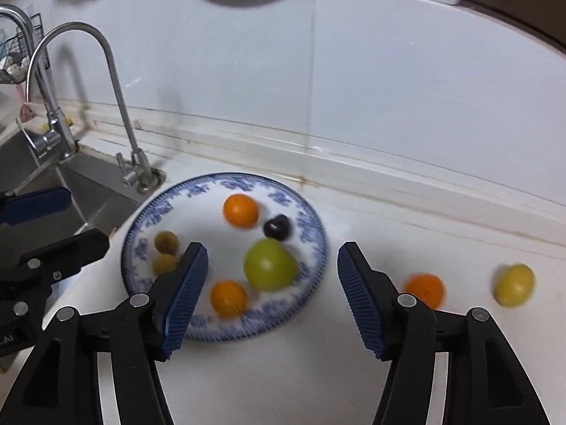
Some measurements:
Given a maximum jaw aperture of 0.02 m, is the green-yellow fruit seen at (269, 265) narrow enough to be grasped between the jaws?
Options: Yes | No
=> No
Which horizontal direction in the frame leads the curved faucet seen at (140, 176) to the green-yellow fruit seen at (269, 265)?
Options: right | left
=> right
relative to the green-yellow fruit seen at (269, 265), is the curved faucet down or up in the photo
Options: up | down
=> up
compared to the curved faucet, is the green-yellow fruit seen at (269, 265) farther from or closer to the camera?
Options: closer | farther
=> closer
